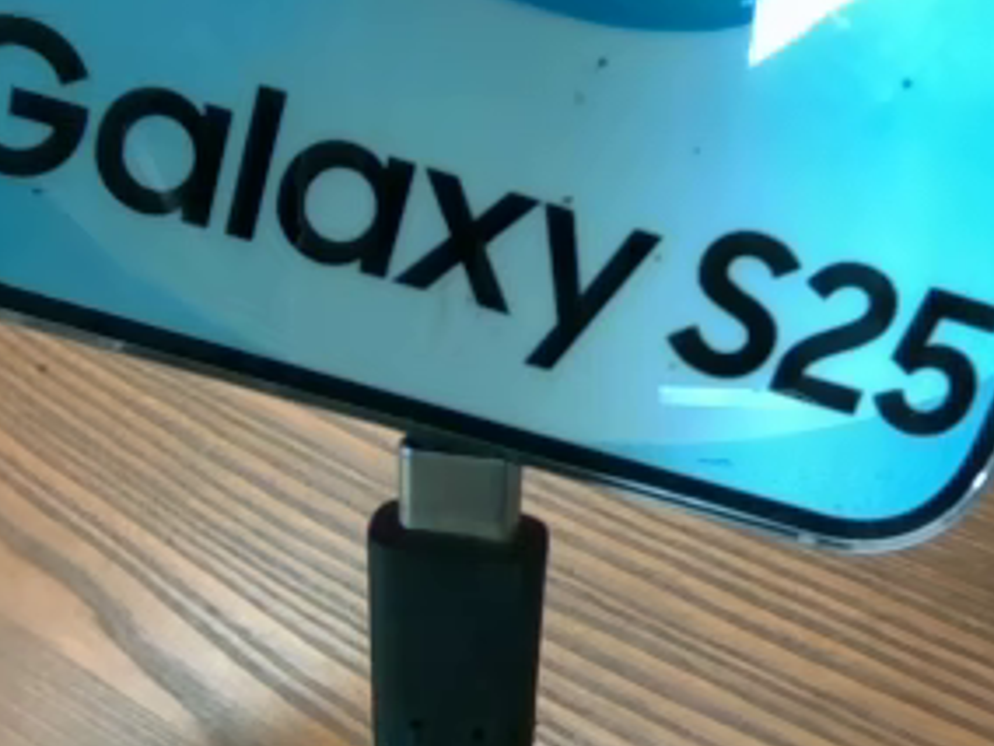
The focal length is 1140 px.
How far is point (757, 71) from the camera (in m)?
0.066
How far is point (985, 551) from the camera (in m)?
0.269
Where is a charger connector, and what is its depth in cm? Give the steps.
Position in the image: (463, 618)
Opposite edges: (372, 637), (540, 637)
Size in the image = 540 - 372 = 168 px
Physical size ≈ 1.2 cm
Depth = focal length · physical size / size in the image = 1140 · 1.2 / 168 = 8.1 cm
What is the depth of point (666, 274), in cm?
6.8
